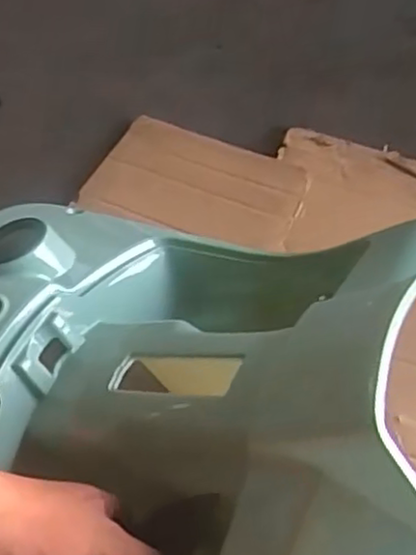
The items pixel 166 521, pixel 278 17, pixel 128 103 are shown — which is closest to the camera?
pixel 166 521

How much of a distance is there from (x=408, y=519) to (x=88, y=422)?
240 mm

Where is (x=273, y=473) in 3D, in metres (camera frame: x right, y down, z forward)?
(0.033, 0.100, 0.353)

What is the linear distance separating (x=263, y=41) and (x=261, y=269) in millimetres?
477

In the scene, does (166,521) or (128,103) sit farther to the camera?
(128,103)

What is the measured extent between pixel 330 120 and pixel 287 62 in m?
0.109

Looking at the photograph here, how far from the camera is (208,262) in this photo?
628 mm

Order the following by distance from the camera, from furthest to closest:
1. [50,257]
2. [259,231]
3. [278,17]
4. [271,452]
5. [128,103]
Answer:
[278,17] → [128,103] → [259,231] → [50,257] → [271,452]

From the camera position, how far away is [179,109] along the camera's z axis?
0.896 metres

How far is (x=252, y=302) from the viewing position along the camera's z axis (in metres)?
0.628

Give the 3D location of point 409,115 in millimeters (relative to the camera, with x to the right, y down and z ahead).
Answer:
(265, -214, 917)

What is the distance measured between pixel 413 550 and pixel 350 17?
0.841 m

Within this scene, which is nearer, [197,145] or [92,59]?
[197,145]

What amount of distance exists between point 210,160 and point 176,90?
0.173m

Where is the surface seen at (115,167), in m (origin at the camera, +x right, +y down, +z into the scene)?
(-0.110, -0.129, 0.792)

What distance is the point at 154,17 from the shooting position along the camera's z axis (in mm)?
970

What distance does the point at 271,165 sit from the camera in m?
0.799

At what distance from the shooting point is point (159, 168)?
78.5cm

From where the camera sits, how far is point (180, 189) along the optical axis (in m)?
0.775

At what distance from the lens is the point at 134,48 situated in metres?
0.943

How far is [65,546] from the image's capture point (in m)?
0.325

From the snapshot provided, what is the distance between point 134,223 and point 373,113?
41.9cm

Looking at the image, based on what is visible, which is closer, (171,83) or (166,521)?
(166,521)
